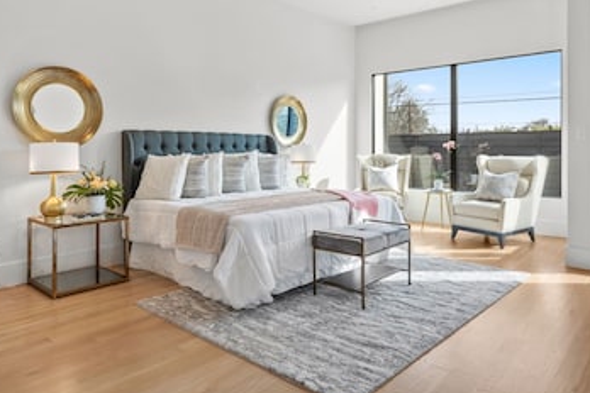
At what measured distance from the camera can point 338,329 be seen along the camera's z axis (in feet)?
9.71

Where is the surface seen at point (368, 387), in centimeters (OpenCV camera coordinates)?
(35, 89, 230)

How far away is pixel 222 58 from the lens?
17.7 ft

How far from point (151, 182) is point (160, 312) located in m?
1.46

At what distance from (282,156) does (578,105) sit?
9.86ft

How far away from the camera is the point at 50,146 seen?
364 centimetres

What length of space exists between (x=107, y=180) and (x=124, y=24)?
1591mm

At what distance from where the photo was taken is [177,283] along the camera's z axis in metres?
3.93

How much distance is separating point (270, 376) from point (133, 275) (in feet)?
7.26

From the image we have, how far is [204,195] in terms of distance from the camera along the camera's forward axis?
4.40 metres

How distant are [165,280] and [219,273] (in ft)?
3.18

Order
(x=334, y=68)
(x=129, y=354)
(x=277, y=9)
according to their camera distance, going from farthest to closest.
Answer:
1. (x=334, y=68)
2. (x=277, y=9)
3. (x=129, y=354)

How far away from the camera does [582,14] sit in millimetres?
4048

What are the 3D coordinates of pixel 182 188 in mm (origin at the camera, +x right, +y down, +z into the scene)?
(-1046, -92, 4301)

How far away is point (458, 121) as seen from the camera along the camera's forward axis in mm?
6579

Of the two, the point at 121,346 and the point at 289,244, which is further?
the point at 289,244

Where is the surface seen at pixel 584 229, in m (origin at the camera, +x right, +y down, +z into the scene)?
(2.64, 0.28, 4.25)

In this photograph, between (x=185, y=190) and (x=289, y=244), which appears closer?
(x=289, y=244)

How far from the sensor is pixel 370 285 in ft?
12.5

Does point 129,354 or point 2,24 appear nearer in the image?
point 129,354

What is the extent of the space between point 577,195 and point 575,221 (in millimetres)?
237

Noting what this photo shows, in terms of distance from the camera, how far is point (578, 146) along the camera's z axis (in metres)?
4.20

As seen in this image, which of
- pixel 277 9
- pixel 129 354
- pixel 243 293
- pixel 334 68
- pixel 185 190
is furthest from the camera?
pixel 334 68
